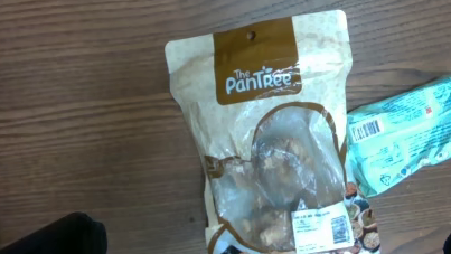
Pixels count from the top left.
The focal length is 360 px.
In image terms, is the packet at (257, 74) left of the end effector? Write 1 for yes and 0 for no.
1
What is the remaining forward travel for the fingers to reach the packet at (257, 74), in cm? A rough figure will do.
20 centimetres
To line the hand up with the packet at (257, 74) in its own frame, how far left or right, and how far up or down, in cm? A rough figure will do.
1 centimetre left, 3 centimetres down
